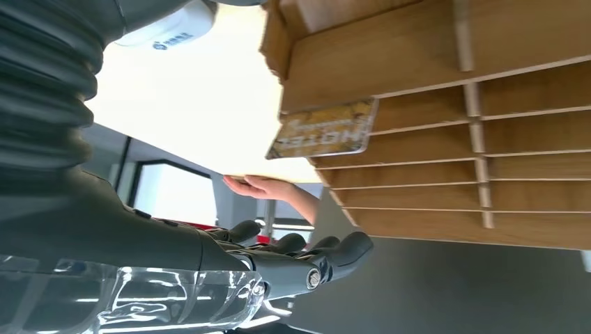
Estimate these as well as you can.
**Question:** What is the depth value of the card marked HOTEL at (324, 128)? Use a full sentence.
**Answer:** The card marked HOTEL at (324, 128) appears at a camera distance of 16.6 centimetres.

**Question:** please estimate depth for pixel (520, 94)
Use a full sentence.
**Answer:** The distance between the lens and pixel (520, 94) is 14.8 centimetres.

**Question:** I'm trying to figure out if pixel (432, 71) or pixel (433, 174) is closer to the camera. Which? Use a full sentence.
**Answer:** Looking at pixel (432, 71) and pixel (433, 174), the camera sits closer to pixel (432, 71).

